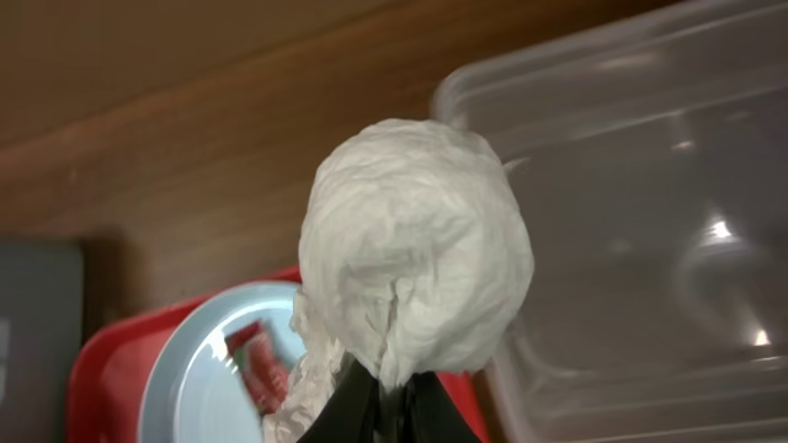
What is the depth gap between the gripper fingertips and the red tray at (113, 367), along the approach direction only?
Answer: 0.153 metres
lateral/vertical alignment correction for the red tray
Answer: left: 0.210 metres, down: 0.155 metres
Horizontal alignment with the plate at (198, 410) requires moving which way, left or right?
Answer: left
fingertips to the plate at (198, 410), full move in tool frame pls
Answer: left: 0.133 metres, down: 0.162 metres, forward: 0.122 metres
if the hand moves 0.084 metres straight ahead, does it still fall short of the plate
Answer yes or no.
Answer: yes
